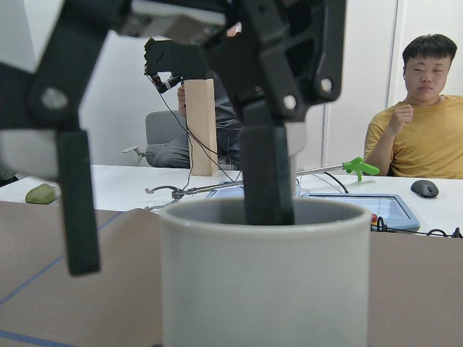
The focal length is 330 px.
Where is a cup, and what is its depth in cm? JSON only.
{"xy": [244, 285], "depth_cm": 11.2}
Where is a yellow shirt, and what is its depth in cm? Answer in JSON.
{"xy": [428, 144], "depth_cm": 143.4}
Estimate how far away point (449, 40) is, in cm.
136.3
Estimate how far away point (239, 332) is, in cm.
11.3
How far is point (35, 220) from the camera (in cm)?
80.8
